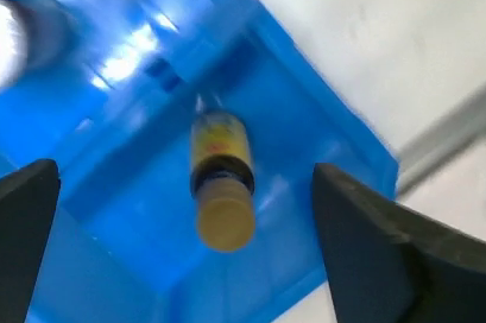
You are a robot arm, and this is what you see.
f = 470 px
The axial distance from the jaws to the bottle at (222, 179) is 45 millimetres.
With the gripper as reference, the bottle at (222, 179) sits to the right.
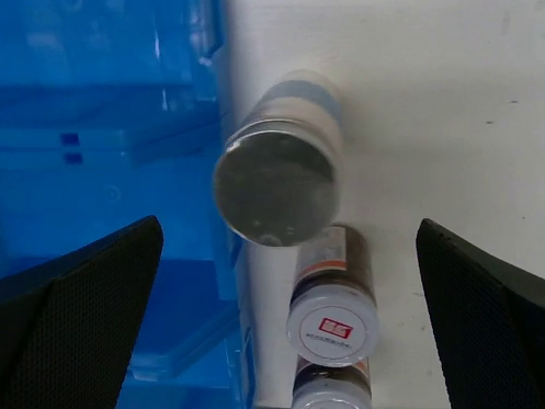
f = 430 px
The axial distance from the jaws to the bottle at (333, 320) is 23 millimetres.
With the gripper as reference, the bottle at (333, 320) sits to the right.
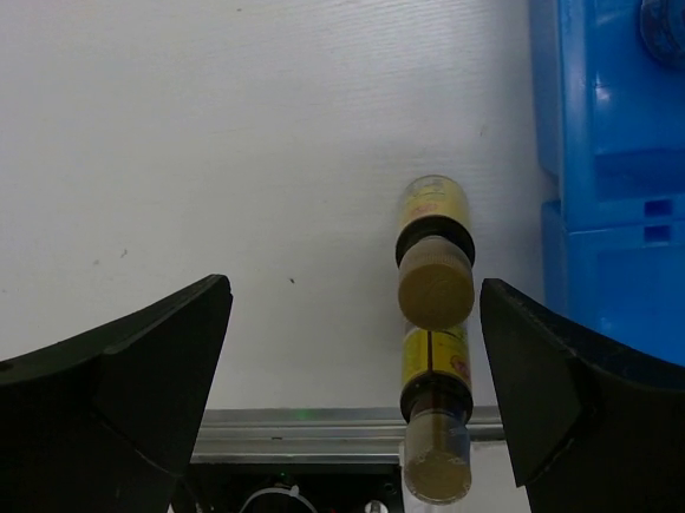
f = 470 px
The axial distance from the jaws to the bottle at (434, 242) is 32 millimetres.
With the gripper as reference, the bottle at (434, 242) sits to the right.
